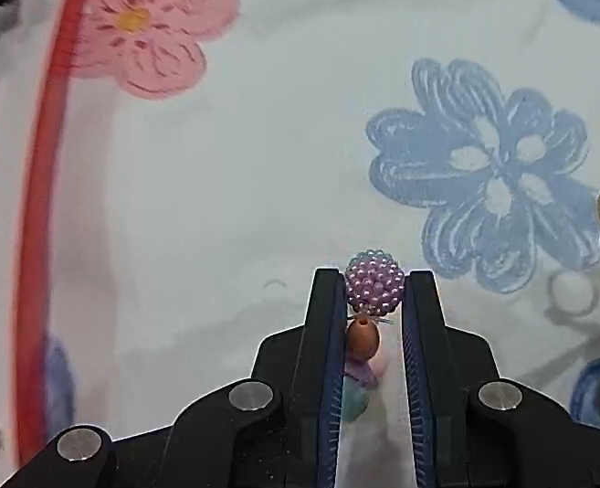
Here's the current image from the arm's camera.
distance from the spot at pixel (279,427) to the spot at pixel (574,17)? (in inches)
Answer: around 11.1in
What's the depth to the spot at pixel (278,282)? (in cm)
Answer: around 18.4cm
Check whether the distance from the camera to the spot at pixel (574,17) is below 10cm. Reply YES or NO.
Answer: NO
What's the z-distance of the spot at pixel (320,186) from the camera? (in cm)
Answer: around 20.1cm
